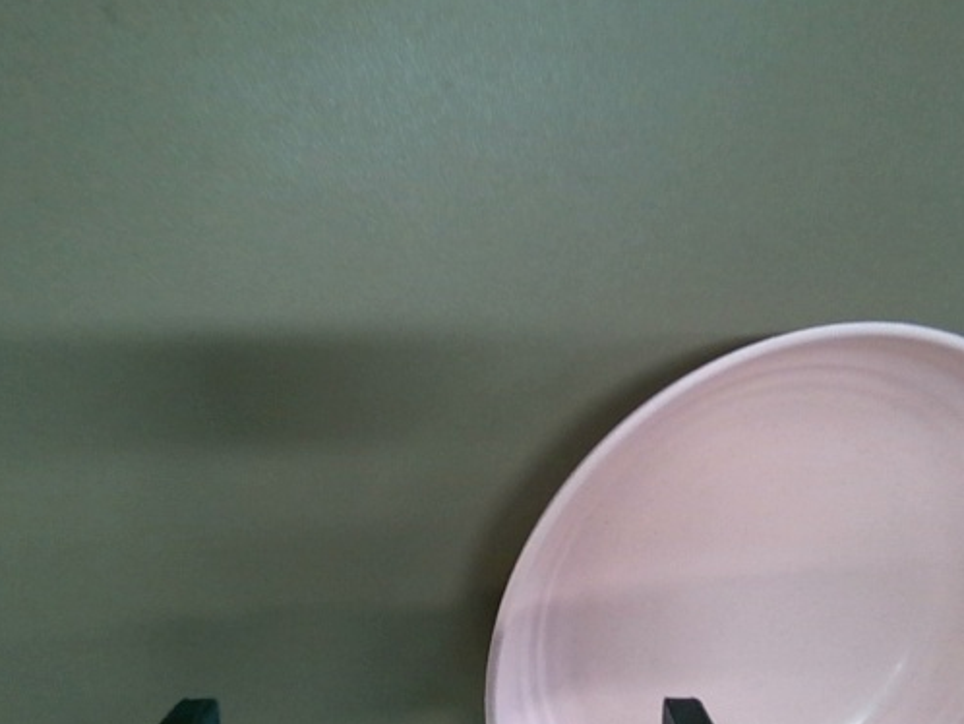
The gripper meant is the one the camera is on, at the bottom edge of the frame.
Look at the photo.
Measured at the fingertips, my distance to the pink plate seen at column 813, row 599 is 14 cm.
